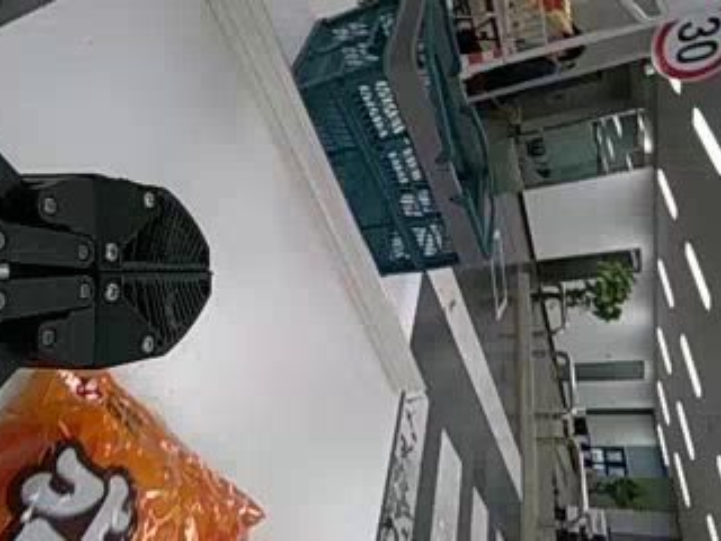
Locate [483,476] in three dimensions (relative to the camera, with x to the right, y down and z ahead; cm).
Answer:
(109.3, 183.8, 434.7)

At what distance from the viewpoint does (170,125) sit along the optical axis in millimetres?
369

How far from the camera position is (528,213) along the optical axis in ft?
30.680

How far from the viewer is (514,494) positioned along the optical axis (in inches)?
221.50

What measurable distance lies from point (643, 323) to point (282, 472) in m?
11.416

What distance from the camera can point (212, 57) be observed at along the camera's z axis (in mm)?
427

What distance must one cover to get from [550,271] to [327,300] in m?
10.194

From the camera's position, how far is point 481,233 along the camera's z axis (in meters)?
0.625

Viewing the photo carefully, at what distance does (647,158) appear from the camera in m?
8.366

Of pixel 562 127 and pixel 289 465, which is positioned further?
pixel 562 127

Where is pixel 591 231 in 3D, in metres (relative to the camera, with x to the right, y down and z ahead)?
(4.348, -0.743, 9.173)

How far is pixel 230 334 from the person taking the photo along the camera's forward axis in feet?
1.319

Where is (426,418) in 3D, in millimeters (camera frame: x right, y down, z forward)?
(426, 947, 3139)

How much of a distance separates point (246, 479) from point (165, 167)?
0.251m

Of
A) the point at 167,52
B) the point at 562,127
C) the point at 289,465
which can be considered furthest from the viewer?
the point at 562,127

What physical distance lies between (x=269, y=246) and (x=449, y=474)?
11.064ft

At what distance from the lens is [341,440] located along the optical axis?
1.781 feet

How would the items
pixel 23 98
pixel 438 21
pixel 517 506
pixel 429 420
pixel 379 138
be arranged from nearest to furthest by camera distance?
pixel 23 98
pixel 379 138
pixel 438 21
pixel 429 420
pixel 517 506

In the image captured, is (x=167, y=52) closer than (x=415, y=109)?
Yes

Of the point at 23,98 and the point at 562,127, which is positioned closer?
the point at 23,98

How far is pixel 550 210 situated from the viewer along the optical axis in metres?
9.201

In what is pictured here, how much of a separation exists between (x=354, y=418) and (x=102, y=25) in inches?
17.96

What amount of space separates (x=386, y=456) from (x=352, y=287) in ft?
0.759
